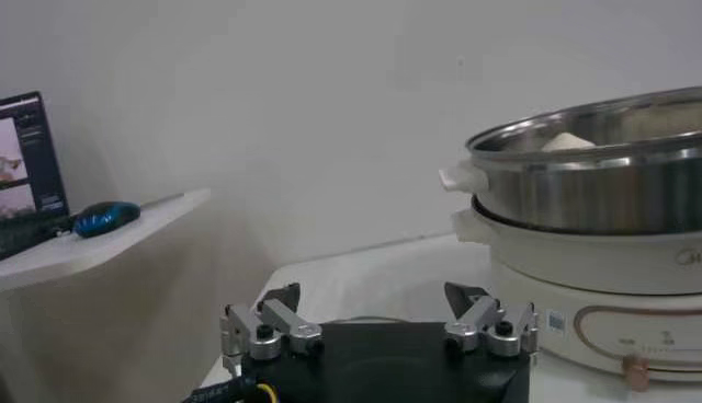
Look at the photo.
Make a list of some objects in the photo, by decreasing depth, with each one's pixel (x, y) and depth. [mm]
- laptop: [33, 200], 687 mm
- blue computer mouse: [101, 218], 482 mm
- white electric cooker: [590, 216], 293 mm
- stainless steel steamer pot: [642, 174], 265 mm

